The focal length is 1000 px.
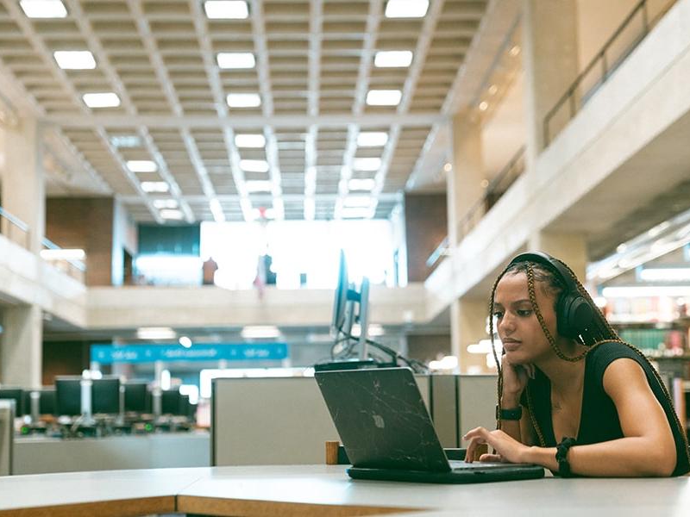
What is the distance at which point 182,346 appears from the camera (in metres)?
16.8

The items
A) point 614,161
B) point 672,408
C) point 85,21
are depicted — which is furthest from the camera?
point 85,21

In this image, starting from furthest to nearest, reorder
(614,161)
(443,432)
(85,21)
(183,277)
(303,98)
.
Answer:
1. (183,277)
2. (303,98)
3. (85,21)
4. (614,161)
5. (443,432)

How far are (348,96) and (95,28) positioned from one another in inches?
198

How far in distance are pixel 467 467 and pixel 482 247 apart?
582 inches

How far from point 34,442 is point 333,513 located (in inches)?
320

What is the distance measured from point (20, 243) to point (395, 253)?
10882 mm

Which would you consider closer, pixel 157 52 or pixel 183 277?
pixel 157 52

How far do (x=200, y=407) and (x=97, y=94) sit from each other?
5.89m

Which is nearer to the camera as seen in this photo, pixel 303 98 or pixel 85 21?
pixel 85 21

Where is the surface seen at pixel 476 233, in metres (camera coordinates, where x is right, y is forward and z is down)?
(2.26, 17.22, -0.42)

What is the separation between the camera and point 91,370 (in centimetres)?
2573

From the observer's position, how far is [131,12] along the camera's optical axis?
46.2 feet

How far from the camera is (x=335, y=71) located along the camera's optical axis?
663 inches

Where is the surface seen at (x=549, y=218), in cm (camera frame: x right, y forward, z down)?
(251, 1226, -49)

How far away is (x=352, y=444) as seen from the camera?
210 cm

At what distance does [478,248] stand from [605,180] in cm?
687

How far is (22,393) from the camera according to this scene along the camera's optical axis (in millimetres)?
12663

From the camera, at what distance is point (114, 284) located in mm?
25296

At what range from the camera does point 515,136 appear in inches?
847

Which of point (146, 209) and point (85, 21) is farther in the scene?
point (146, 209)

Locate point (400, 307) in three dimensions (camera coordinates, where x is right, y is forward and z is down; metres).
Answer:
(1.31, 23.67, 1.15)

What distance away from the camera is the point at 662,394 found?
7.12 feet
